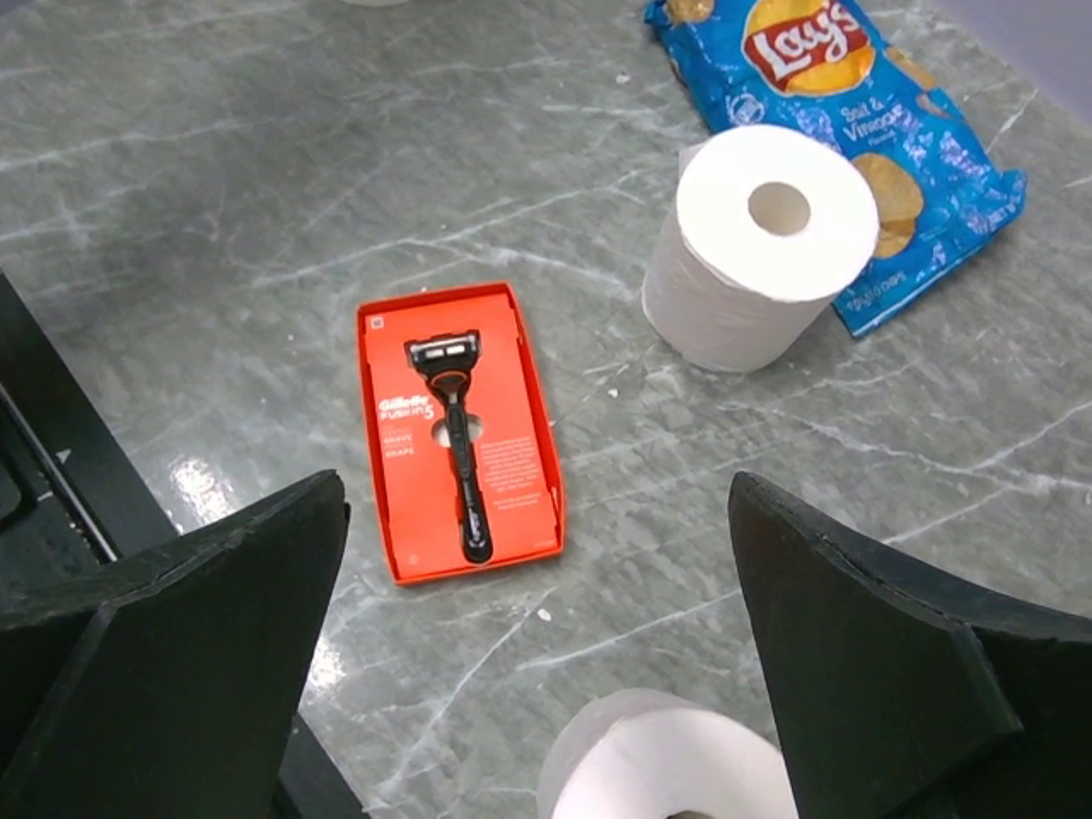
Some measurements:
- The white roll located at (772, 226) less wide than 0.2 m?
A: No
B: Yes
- B
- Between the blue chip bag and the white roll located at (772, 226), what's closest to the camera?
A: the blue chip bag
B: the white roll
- B
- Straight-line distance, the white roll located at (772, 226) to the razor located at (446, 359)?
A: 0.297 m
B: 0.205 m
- B
